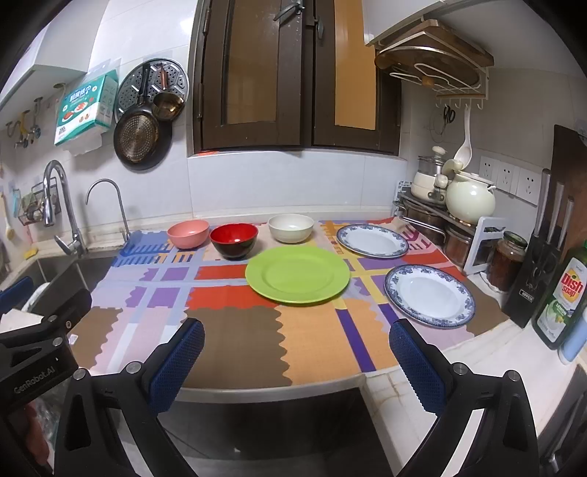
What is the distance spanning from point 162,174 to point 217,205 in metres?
0.218

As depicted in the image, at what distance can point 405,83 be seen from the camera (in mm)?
605

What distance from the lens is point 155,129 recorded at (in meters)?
0.498

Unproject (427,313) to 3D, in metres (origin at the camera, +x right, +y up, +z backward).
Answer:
(0.252, -0.117, -0.374)

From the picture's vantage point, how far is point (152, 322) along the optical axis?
13.21 inches

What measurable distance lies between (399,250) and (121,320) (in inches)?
27.30

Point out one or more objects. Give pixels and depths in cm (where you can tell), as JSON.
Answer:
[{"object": "red-and-black bowl", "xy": [234, 240]}, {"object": "kettle", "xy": [470, 200], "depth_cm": 43.3}, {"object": "white bowl", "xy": [291, 228]}, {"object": "patterned mat", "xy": [228, 330], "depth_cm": 34.1}, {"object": "pink bowl", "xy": [188, 233]}, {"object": "dish soap bottle", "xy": [565, 297]}]

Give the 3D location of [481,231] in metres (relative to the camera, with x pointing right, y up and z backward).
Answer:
(0.447, 0.052, -0.411)

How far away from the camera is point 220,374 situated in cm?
26.6

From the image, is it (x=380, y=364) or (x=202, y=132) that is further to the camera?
(x=202, y=132)

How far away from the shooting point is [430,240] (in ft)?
2.117

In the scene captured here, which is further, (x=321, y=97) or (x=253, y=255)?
(x=321, y=97)

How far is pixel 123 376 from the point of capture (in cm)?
5.4

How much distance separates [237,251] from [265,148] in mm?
353

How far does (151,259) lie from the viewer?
530 mm

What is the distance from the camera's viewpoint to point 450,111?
49.4cm

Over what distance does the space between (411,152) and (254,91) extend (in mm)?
593

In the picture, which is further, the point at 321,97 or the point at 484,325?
the point at 321,97
